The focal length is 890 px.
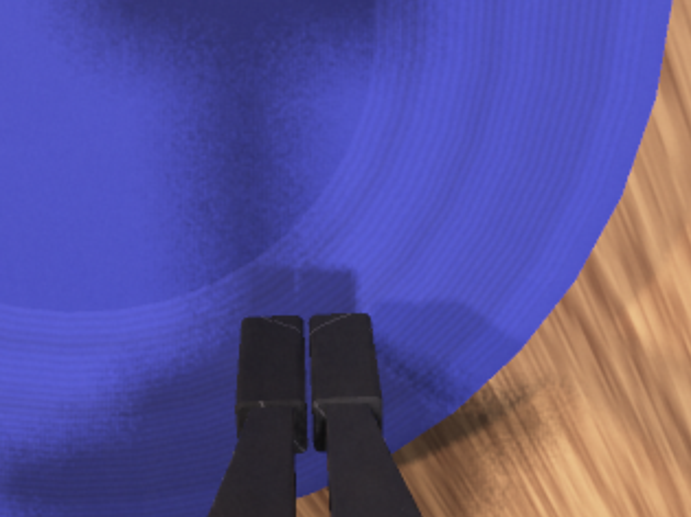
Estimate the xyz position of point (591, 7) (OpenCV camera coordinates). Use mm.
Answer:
(37, -38, 134)

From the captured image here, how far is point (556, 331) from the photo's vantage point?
7.33 inches

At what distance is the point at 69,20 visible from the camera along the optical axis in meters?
0.144

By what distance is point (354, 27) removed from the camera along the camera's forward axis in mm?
148

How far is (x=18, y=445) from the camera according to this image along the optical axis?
0.174m

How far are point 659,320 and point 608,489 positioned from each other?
4.8 centimetres

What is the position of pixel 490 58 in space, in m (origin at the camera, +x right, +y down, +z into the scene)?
(0.023, -0.032, 0.144)

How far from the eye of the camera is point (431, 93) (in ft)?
0.492

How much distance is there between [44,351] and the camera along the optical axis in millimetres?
173

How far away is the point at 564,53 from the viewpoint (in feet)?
0.454

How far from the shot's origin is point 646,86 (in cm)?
13.6
